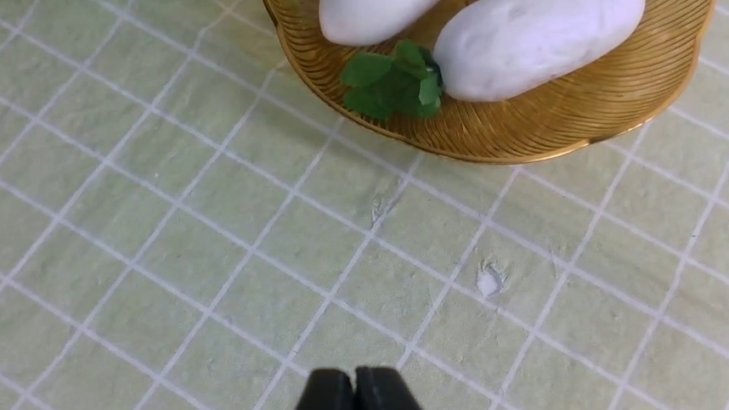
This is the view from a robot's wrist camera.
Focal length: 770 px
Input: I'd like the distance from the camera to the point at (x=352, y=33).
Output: ~0.423 m
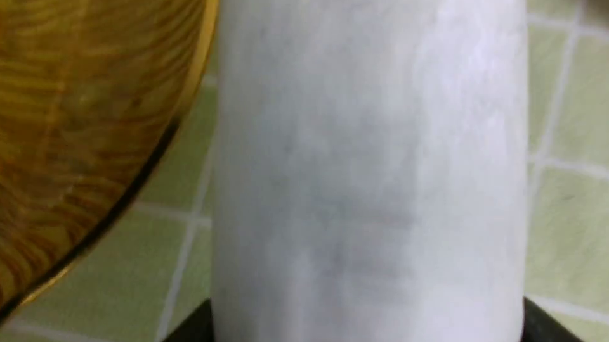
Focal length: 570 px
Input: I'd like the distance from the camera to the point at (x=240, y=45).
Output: ~0.091 m
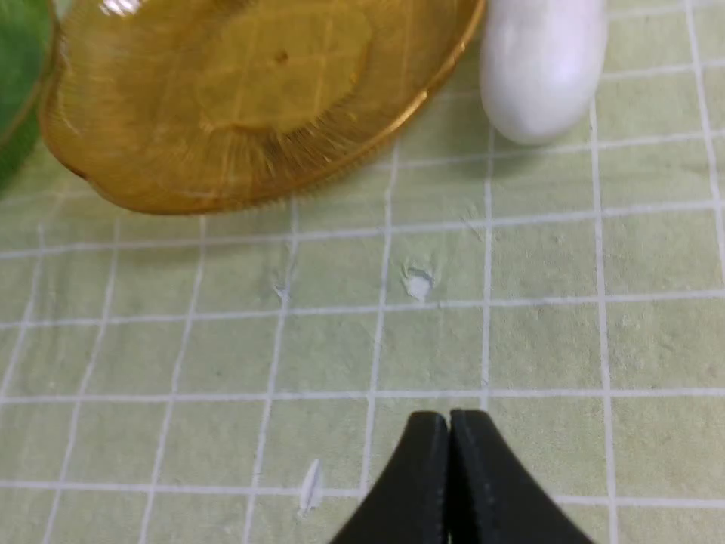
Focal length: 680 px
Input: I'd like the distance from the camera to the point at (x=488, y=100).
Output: ~0.299 m
